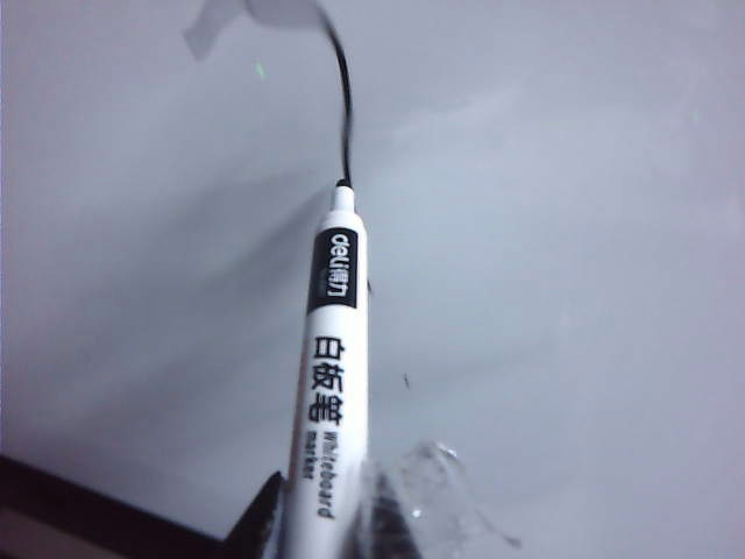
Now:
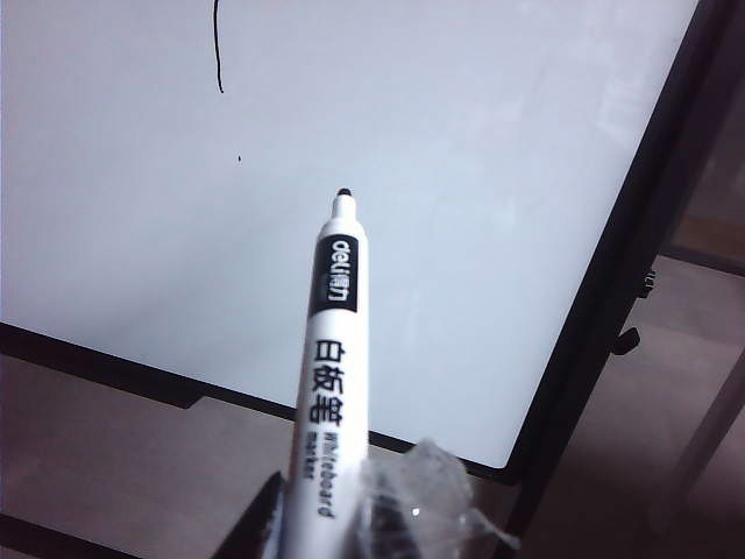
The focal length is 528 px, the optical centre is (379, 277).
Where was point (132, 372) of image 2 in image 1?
out of view
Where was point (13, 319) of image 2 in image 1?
[123, 495]
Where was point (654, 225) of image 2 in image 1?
out of view
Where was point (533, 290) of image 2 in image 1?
out of view
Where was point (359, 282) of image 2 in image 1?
moved
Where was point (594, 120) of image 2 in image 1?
out of view
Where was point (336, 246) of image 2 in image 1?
moved
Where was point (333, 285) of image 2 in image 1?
moved
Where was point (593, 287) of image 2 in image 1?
out of view
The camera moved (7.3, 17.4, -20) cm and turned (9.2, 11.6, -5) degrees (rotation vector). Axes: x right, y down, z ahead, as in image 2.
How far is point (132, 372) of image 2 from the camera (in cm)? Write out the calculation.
In image 1: out of view, so can't triangulate
Depth by eye ≈ 54.2 cm
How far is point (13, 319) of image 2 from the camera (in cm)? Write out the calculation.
In image 1: (123, 495)
Lens distortion: small
Without the rotation = (123, 495) rotated by (-9.2, -11.6, 5) degrees = (-87, 609)
Disparity in y = 609 - 319 = 290 px
Pixels from centre = 609 - 277 = 332 px
Depth = (focal length × move down - pixels from centre × move ahead) / disparity = (528 × 17.4 - 332 × (-20)) / 290 = (9187.2 - (-6640)) / 290 = 15827.2 / 290 = 54.6 cm
